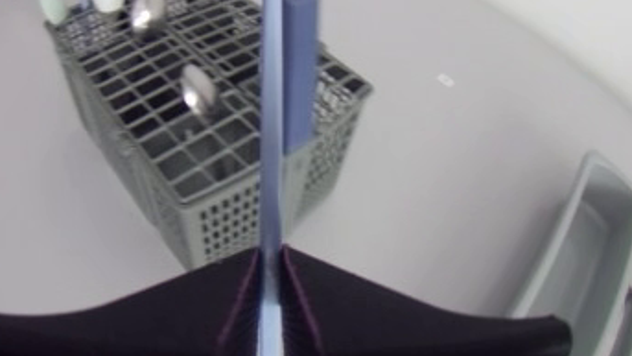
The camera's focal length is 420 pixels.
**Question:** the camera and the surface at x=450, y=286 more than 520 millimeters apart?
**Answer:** no

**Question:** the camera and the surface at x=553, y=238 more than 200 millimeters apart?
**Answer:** yes

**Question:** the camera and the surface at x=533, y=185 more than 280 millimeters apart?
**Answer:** yes

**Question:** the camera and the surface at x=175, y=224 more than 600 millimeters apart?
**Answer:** no

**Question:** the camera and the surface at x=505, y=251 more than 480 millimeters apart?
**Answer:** no

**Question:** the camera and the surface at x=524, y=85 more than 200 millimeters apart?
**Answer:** yes

